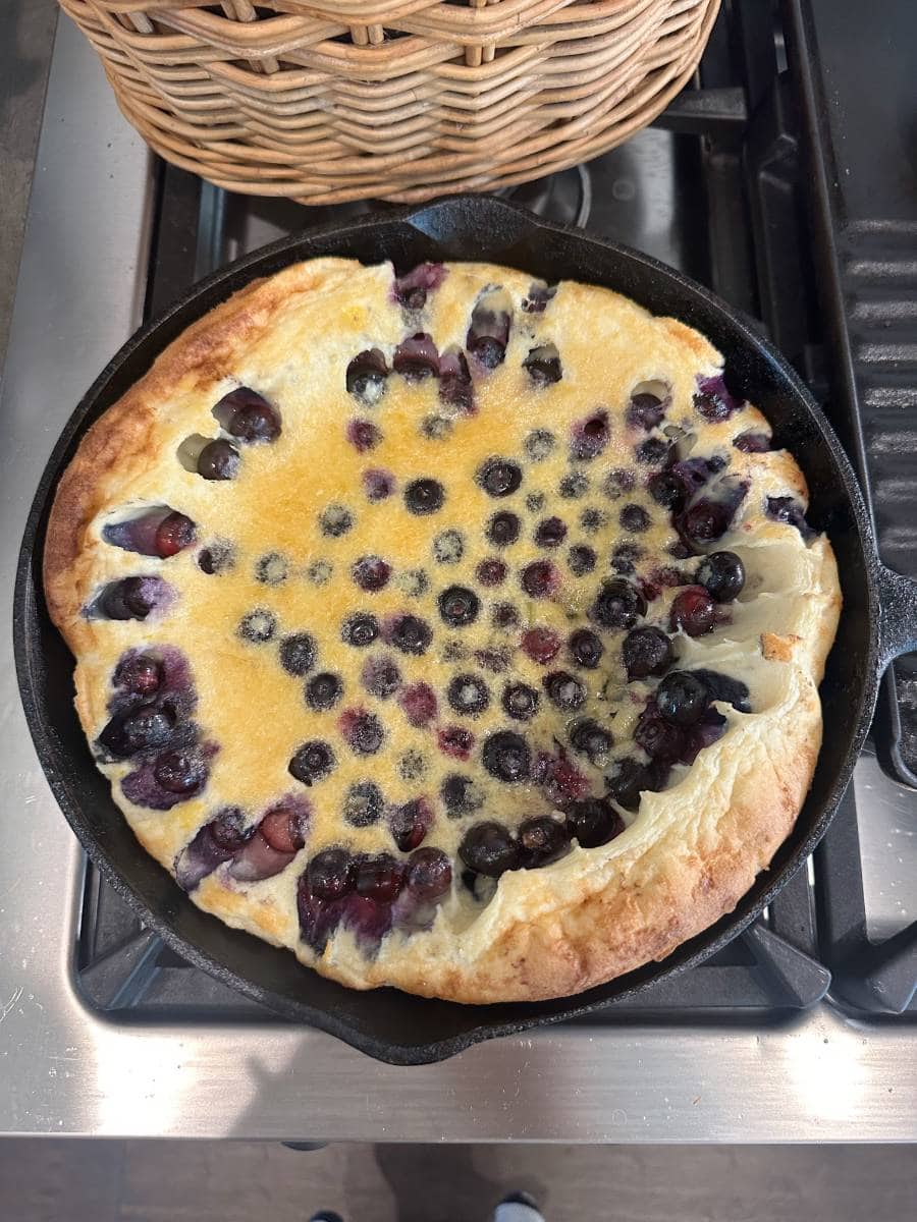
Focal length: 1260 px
width (the baked pancake) (mm): 285
depth of the baked pancake (mm): 454
